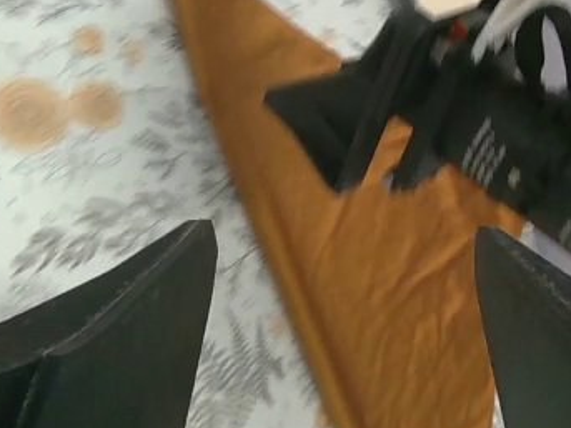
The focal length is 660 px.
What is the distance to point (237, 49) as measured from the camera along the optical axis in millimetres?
451

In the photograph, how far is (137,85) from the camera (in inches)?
15.92

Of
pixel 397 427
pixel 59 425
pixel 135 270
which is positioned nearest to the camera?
pixel 59 425

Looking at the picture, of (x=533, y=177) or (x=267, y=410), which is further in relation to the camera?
(x=267, y=410)

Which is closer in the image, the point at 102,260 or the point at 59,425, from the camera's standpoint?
the point at 59,425

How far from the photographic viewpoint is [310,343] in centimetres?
47.8

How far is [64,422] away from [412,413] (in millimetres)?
506

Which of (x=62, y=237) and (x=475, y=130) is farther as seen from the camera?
(x=62, y=237)

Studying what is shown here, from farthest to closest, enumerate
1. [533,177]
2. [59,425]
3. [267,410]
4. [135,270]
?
[267,410] → [533,177] → [135,270] → [59,425]

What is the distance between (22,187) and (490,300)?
0.962 feet

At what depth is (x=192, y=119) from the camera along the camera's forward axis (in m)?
0.428

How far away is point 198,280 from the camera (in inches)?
5.59

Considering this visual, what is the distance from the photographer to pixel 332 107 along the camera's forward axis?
0.324 metres

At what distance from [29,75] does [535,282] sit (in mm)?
329

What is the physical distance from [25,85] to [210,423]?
230mm

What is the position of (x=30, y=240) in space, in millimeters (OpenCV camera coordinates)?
(-134, 13, 362)

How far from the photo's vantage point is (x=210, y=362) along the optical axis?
1.408 feet

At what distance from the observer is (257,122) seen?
18.07 inches

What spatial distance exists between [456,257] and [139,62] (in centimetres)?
34.2

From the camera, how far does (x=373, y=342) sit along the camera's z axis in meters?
0.521

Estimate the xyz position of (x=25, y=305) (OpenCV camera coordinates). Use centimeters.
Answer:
(-13.5, 4.7, 35.9)

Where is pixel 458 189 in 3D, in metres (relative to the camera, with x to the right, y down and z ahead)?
(0.163, -0.023, 0.601)

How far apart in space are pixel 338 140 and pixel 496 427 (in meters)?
0.421
